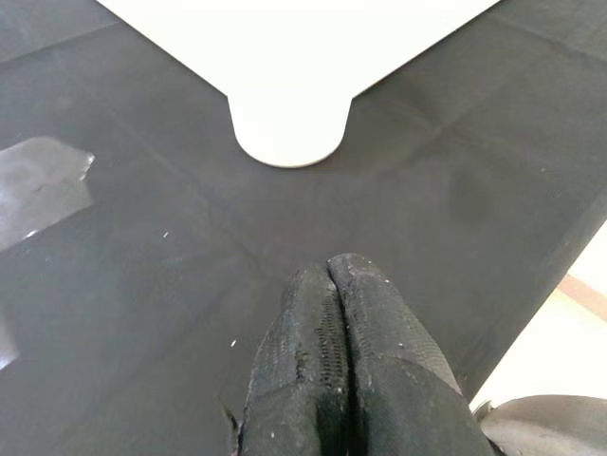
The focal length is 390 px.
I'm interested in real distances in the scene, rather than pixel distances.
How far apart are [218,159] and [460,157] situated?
0.460ft

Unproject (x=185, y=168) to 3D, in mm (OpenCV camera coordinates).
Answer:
(-65, -33, 211)

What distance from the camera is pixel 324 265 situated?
9.6 cm

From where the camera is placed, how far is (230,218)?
0.195 metres

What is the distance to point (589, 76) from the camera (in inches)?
11.00

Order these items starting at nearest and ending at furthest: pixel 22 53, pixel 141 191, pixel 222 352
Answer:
1. pixel 222 352
2. pixel 141 191
3. pixel 22 53

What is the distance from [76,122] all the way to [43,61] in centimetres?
7.2

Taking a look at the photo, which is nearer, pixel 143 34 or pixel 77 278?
pixel 77 278

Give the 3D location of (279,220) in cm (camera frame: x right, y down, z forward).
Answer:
(-1.3, -0.4, 19.6)

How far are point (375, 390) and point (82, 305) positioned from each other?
151 mm

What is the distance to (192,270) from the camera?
0.177 meters

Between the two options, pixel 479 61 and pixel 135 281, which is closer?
pixel 135 281

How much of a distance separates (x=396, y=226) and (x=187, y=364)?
117 millimetres

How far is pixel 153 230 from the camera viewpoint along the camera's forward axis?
18.9cm

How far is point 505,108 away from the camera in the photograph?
256mm

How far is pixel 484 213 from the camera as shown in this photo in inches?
8.07

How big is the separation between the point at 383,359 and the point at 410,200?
158 millimetres

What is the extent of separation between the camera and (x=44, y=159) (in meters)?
0.211

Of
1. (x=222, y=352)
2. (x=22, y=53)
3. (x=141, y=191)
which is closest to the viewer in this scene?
(x=222, y=352)

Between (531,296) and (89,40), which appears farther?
(89,40)

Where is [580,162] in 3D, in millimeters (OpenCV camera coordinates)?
(162, -39, 228)

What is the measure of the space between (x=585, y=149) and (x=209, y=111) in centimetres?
23.0

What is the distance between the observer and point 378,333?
0.065 metres
